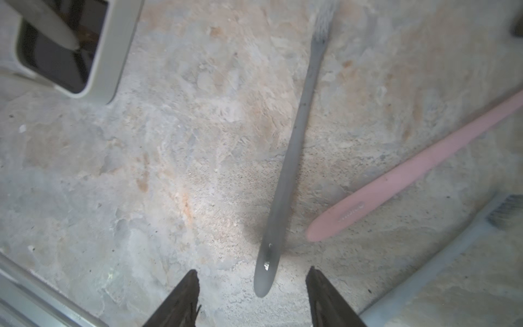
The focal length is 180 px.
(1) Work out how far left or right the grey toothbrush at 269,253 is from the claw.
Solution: 0.4in right
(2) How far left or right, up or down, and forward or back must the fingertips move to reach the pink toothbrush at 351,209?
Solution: 2.4in right / 0.6in up / 1.3in forward
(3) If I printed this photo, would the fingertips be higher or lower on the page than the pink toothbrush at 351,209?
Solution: lower
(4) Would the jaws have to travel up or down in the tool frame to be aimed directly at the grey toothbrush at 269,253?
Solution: down
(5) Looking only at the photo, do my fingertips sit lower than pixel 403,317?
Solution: no
